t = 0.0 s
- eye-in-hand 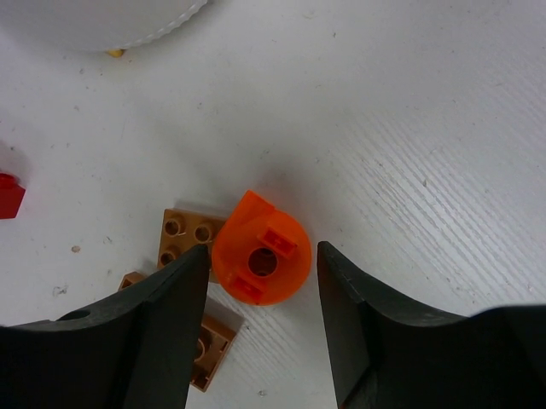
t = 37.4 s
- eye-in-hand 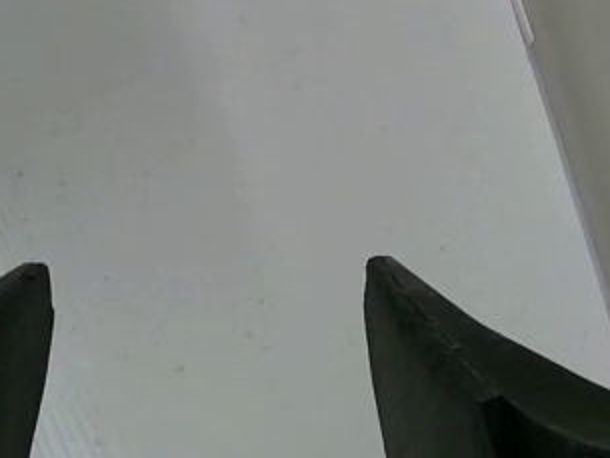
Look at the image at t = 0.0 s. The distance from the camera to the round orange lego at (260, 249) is 15 cm.
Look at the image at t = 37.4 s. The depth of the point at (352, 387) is 46 cm.
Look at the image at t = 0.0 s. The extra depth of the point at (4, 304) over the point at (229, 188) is 3 cm.
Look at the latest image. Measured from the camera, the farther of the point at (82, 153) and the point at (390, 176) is the point at (390, 176).
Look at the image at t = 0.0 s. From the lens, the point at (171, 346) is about 9 cm away.
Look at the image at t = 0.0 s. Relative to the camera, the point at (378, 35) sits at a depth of 15 cm.
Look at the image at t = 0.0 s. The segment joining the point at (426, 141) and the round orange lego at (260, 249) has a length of 9 cm.
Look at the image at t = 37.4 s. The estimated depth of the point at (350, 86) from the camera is 48 cm.
